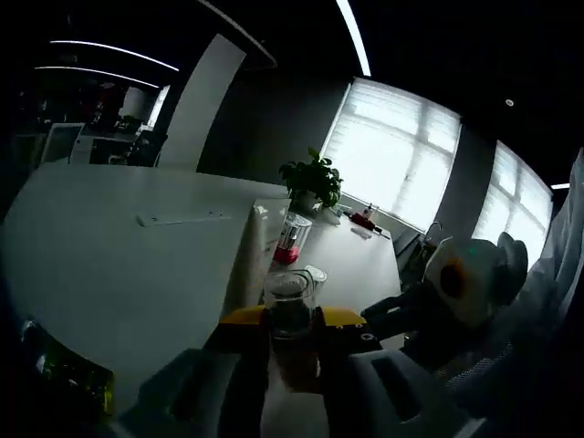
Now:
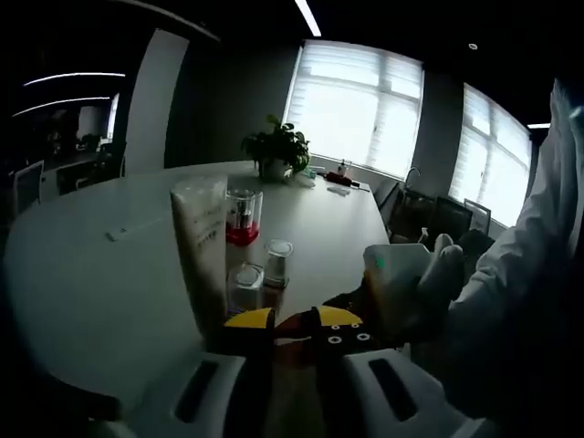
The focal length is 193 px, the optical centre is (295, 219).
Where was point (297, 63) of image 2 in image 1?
[344, 99]
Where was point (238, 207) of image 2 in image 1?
[288, 231]
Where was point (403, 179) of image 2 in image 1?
[424, 231]
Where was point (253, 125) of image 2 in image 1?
[292, 150]
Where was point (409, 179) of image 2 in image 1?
[430, 232]
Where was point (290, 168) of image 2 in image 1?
[320, 202]
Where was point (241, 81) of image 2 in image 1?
[287, 106]
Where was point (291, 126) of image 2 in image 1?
[329, 161]
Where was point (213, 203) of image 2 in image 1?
[276, 224]
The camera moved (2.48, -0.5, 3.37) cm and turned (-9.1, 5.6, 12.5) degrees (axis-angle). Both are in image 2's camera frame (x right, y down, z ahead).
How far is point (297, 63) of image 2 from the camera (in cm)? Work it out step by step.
Same point in image 1: (344, 99)
Lens distortion: too large to triangulate
Estimated depth ≈ 211.3 cm
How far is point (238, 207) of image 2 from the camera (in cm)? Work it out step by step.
Same point in image 1: (288, 231)
Lens distortion: small
With the camera's turn undone = (288, 231) rotated by (9.1, -5.6, -12.5) degrees = (269, 204)
Shift in x = 269 − 238 = 31 px
Pixels from centre = 269 − 295 = -26 px
Depth = (focal length × move right − pixels from centre × move ahead) ÷ shift = (193 × 2.48 − (-26) × 3.37) ÷ 31 = (478.64 − (-87.62)) ÷ 31 = 566.26 ÷ 31 = 18.3 cm
